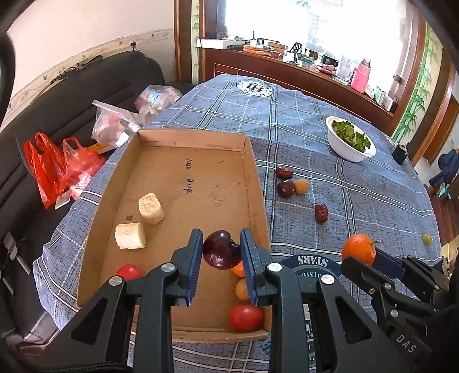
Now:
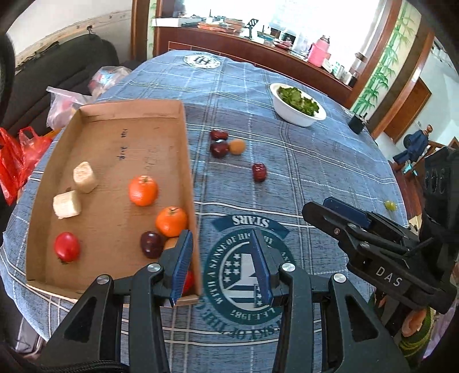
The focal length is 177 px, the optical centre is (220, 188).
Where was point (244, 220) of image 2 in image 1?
[307, 260]
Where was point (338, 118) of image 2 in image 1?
[383, 148]
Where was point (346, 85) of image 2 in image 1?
[387, 111]
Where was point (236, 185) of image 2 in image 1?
[301, 225]
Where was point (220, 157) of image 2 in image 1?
[286, 197]
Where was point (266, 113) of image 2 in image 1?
[322, 149]
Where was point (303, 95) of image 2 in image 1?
[355, 130]
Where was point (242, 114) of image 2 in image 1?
[302, 151]
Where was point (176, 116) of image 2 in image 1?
[241, 150]
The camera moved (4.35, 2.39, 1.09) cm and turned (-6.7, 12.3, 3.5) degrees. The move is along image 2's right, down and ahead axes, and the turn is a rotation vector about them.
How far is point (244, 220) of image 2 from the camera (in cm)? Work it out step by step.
Same point in image 1: (307, 260)
Lens distortion: too large to triangulate
Depth by eye ≈ 21.9 cm
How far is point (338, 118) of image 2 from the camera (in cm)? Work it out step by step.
Same point in image 1: (383, 148)
Lens distortion: too large to triangulate
Depth by eye ≈ 47.9 cm
